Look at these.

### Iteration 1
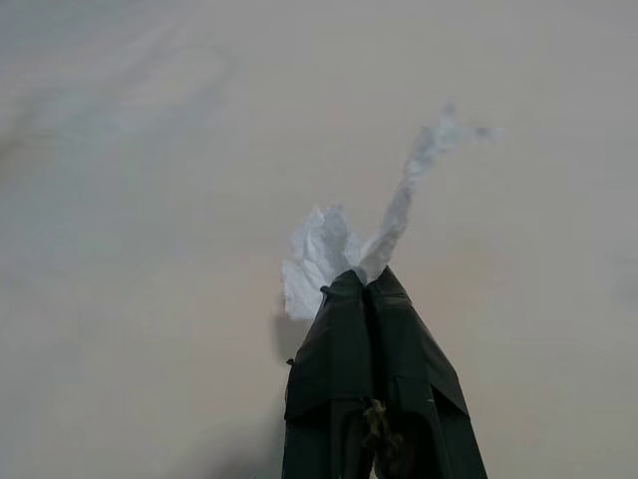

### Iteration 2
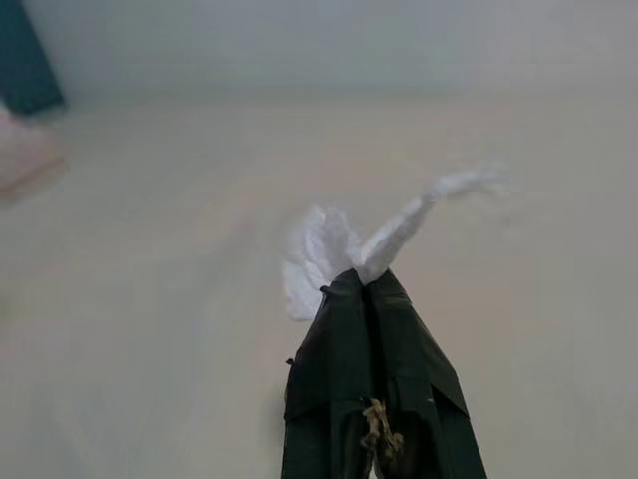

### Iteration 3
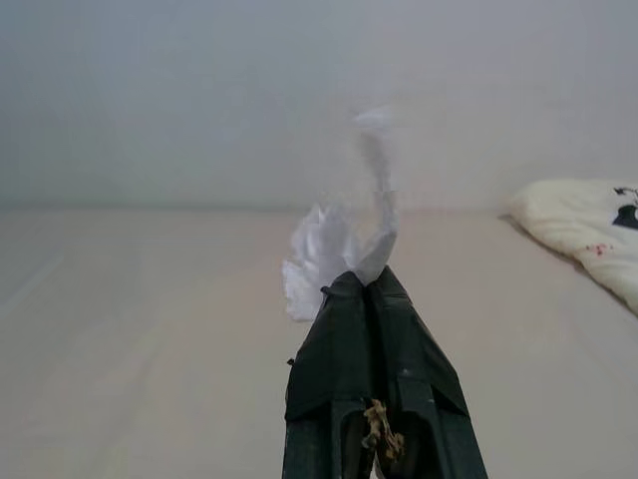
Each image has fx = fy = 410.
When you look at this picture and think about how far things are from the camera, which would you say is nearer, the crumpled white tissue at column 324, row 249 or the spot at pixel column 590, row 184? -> The crumpled white tissue at column 324, row 249
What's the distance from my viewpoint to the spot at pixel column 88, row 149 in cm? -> 86.8 centimetres
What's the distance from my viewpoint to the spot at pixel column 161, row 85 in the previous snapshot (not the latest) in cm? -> 88.7 centimetres
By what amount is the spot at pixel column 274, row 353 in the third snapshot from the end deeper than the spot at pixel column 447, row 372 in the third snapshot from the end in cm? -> 5.9 centimetres
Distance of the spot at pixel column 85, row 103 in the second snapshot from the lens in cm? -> 94.8 centimetres
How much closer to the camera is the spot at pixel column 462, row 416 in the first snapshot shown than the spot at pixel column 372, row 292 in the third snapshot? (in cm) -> 2.0 centimetres
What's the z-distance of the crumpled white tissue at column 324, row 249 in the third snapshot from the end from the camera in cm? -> 11.2 centimetres
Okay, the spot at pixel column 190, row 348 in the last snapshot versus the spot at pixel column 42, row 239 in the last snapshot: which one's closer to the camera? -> The spot at pixel column 190, row 348 in the last snapshot
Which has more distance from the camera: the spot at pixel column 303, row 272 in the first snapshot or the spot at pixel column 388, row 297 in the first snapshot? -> The spot at pixel column 303, row 272 in the first snapshot
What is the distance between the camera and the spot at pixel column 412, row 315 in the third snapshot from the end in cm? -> 7.6 centimetres
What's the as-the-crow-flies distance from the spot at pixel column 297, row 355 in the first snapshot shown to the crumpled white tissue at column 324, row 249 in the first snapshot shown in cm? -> 4.1 centimetres
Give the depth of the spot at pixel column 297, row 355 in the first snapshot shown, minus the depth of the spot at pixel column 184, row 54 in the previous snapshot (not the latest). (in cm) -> -77.4 centimetres
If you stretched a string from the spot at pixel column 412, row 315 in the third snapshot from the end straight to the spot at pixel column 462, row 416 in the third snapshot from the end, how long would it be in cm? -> 1.9 centimetres
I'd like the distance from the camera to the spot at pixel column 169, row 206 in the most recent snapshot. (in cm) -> 91.2 centimetres
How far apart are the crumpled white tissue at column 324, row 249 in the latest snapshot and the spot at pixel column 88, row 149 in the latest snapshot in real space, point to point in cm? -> 92.3 centimetres
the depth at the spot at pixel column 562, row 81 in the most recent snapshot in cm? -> 81.9 centimetres
